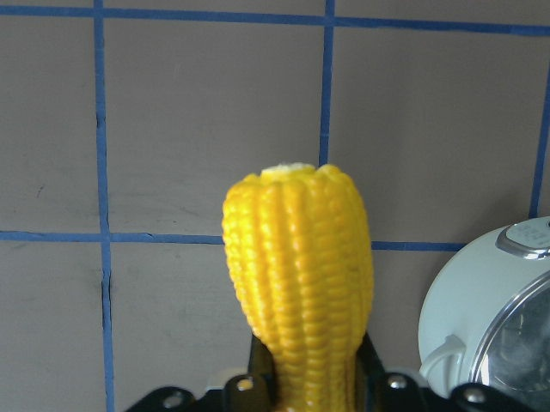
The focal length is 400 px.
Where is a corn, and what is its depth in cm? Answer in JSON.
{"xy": [296, 239], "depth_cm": 12.4}
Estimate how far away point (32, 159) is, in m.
0.430
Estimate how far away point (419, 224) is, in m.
0.446
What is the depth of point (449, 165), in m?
0.437
